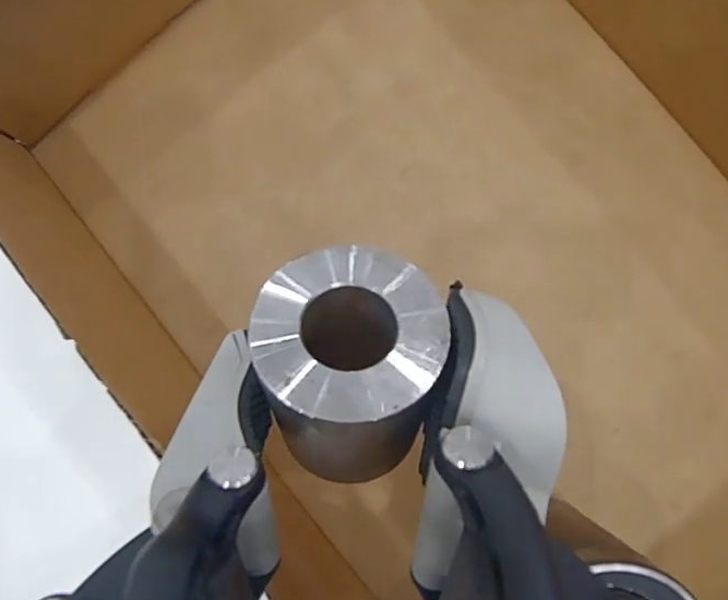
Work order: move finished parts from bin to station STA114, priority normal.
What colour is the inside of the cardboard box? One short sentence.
The inside of the box is brown.
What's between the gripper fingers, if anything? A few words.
A hollow metal cylinder
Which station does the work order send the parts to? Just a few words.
Station STA114
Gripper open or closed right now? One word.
Closed
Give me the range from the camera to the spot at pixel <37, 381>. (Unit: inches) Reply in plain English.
Roughly 7.9 inches.
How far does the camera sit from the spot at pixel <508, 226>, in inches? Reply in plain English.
Close to 7.7 inches.
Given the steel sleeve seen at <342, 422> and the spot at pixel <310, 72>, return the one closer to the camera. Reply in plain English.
the steel sleeve seen at <342, 422>
